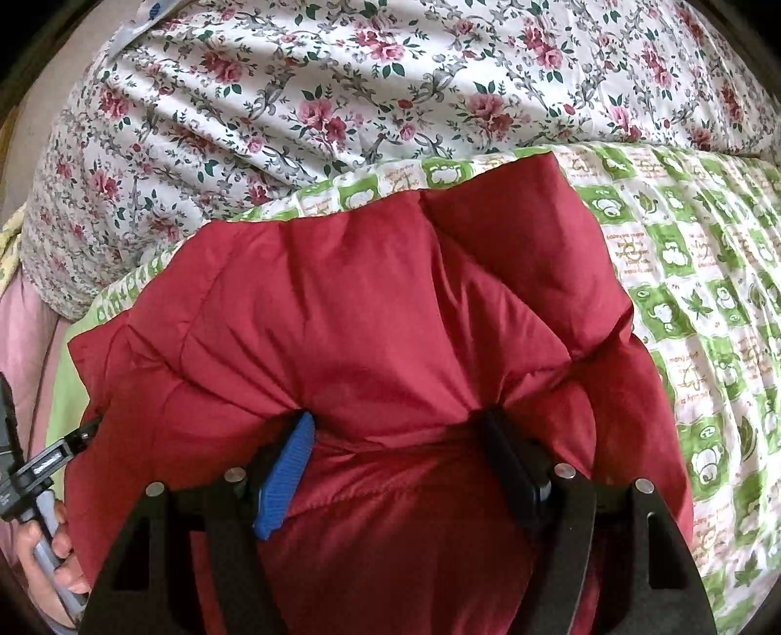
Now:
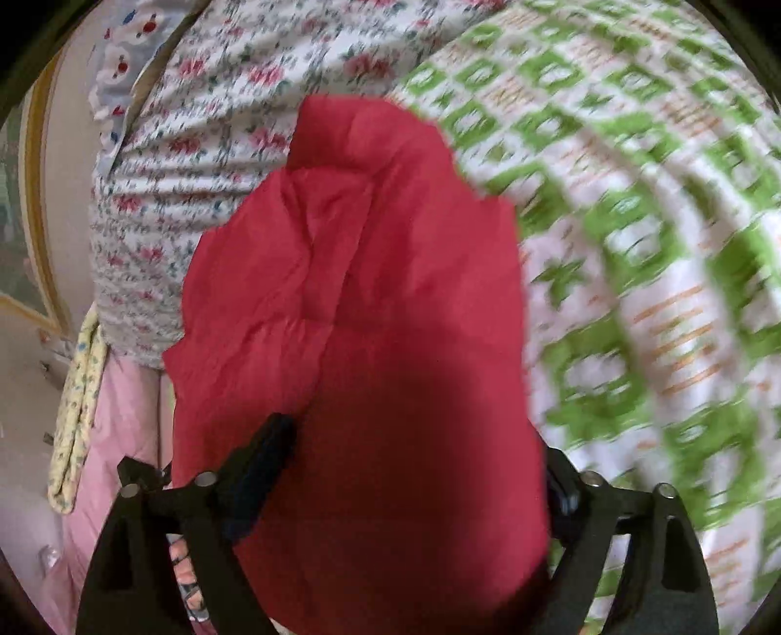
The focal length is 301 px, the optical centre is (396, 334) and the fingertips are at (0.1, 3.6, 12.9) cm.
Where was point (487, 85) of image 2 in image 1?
[616, 225]
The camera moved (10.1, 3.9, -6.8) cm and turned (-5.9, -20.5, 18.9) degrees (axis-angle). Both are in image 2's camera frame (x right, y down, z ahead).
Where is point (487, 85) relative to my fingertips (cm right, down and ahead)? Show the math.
Match in image 1: (616, 225)
Lens distortion: too large to triangulate
Depth by eye ≈ 16.3 cm
Right of the camera ≈ 7.0 cm
Down from the camera ≈ -19.0 cm
Offset = (right, down, depth) - fingertips = (7.0, -19.0, 16.3) - (0.1, 3.6, 12.9) = (6.9, -22.6, 3.4) cm
Between the fingers? no
